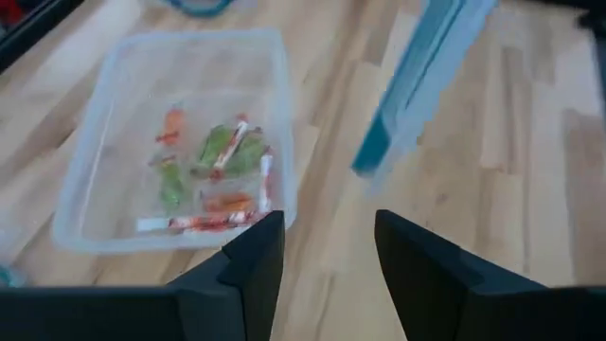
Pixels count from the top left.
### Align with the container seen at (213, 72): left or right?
Left.

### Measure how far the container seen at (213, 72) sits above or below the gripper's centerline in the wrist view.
Up: 41 mm.

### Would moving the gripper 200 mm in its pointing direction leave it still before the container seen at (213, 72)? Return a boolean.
True

